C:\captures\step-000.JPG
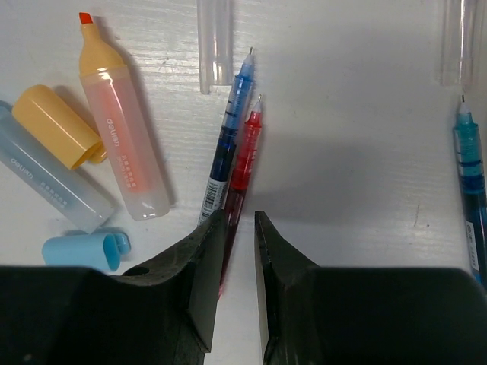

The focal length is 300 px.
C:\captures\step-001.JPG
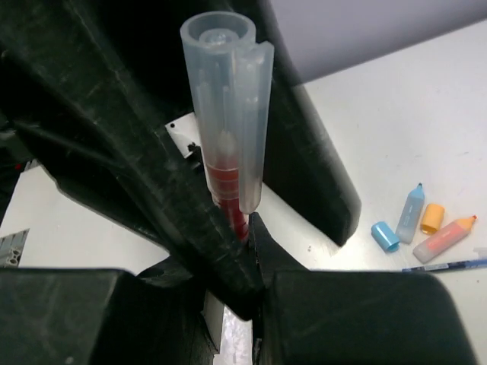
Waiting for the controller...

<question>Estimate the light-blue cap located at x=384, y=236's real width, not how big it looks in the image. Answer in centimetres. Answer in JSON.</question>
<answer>{"estimate_cm": 2.7}</answer>
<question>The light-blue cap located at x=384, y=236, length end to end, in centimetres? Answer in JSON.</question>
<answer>{"estimate_cm": 4.6}</answer>
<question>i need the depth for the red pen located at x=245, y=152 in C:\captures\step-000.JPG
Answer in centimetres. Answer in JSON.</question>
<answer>{"estimate_cm": 15.2}</answer>
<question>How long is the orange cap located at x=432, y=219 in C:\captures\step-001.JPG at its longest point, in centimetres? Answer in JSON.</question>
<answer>{"estimate_cm": 4.7}</answer>
